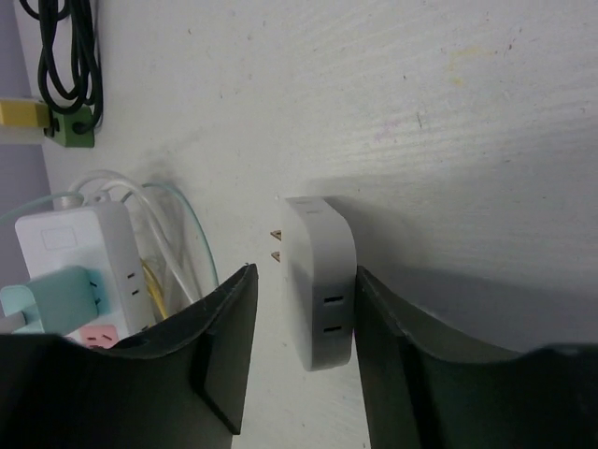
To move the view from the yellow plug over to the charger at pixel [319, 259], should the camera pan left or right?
right
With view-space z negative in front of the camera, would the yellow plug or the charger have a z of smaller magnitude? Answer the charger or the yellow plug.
the charger
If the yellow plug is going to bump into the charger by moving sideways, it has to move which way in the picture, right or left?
right
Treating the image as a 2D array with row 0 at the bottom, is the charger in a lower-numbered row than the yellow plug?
yes
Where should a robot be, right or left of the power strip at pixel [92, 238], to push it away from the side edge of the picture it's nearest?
left
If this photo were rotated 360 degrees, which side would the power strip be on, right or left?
left
